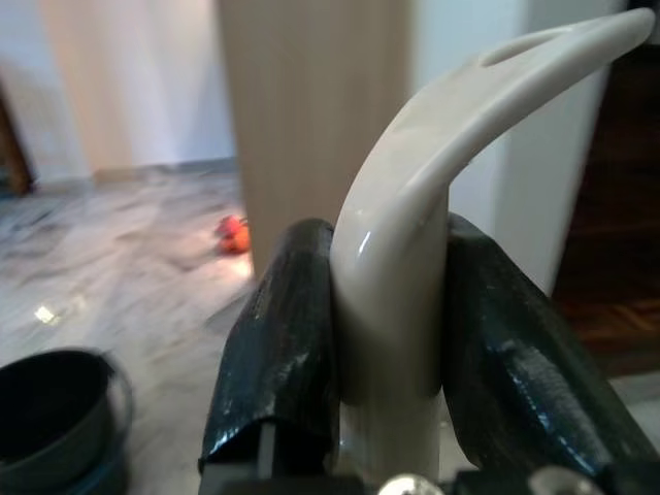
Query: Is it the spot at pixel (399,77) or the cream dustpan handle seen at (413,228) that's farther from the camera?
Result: spot at pixel (399,77)
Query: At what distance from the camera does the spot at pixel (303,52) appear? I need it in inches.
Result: 35.9
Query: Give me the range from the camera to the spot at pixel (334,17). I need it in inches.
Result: 35.1
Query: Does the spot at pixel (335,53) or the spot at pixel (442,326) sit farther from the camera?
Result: spot at pixel (335,53)
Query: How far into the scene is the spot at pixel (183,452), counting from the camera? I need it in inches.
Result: 36.4
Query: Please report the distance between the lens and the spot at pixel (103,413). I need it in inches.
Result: 31.4
